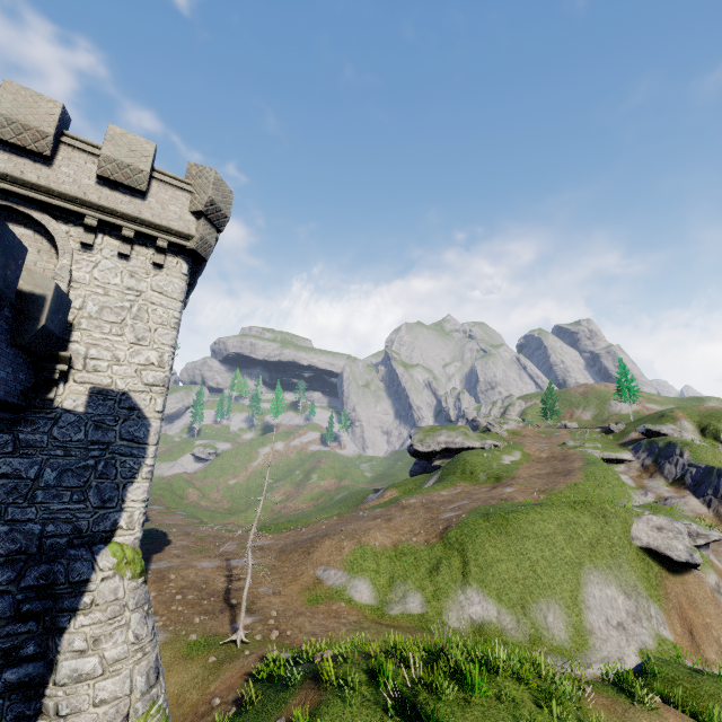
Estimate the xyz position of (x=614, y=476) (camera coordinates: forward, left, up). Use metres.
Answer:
(32.97, -23.13, -10.56)

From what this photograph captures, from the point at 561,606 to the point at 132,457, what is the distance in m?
22.6

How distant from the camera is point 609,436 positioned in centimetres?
5425

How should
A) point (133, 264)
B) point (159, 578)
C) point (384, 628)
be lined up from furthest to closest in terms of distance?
point (159, 578)
point (384, 628)
point (133, 264)

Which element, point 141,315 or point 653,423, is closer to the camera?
point 141,315

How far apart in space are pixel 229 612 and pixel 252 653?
419 cm

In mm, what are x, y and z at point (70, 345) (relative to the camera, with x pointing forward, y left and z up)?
(10758, 8657, 454)

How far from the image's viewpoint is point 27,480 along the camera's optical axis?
9688mm

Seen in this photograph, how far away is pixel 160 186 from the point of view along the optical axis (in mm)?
12617

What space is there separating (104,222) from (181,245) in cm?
225

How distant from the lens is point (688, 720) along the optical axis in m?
10.3

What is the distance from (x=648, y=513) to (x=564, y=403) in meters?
62.7

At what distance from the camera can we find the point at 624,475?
38406mm

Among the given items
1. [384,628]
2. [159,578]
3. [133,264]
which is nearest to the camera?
[133,264]

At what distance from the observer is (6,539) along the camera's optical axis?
30.4 feet

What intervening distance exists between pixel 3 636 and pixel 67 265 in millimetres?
9780

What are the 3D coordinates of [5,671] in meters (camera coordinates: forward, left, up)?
(8.39, 8.27, -7.22)

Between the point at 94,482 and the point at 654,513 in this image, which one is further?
the point at 654,513

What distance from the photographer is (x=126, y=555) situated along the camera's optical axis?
10.3 metres

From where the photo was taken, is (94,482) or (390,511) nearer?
(94,482)

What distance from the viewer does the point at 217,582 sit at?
21016mm

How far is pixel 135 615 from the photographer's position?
977 centimetres

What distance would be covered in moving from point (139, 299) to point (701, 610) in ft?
103
